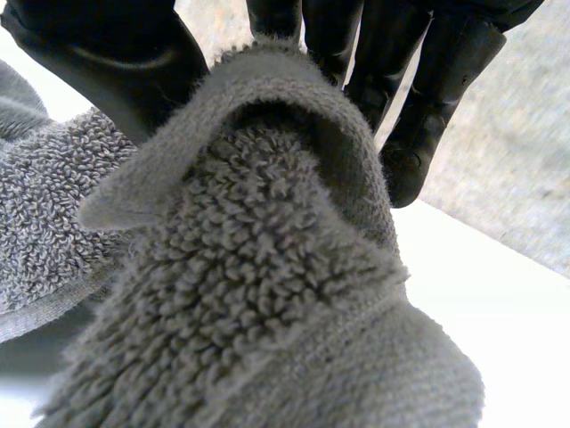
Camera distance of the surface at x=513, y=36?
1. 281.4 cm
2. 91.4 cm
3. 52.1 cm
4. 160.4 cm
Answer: 3.
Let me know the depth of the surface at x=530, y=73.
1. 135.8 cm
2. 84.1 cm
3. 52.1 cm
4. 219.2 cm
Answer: 3.
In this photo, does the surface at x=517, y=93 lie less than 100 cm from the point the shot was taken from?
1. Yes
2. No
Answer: 1.
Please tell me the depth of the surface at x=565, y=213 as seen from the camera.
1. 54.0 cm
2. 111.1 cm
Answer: 1.
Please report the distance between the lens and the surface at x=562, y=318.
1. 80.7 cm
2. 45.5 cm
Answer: 2.
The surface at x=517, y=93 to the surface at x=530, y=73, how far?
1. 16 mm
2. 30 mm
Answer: 2.
